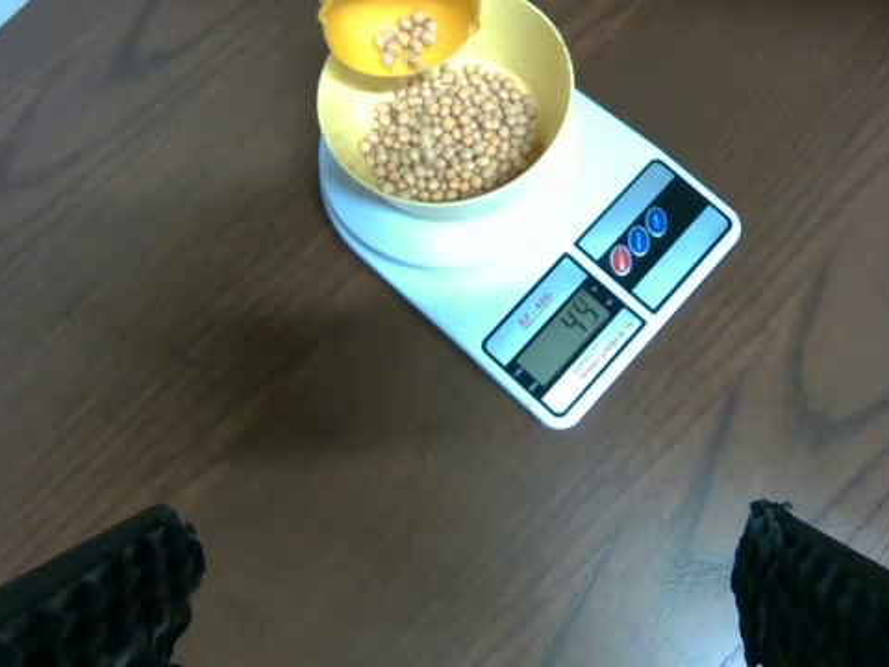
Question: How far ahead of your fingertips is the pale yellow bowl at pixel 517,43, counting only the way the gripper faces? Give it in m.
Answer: ~0.266 metres

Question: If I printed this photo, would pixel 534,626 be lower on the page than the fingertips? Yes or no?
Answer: yes

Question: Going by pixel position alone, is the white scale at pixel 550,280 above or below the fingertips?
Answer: above

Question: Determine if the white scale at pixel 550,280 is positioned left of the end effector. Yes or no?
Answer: no

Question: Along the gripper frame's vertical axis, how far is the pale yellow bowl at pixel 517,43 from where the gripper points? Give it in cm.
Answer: up: 7.1 centimetres

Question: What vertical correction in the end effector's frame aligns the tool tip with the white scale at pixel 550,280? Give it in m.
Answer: down: 0.041 metres

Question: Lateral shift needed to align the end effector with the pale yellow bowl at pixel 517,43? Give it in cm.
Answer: right: 2.4 centimetres

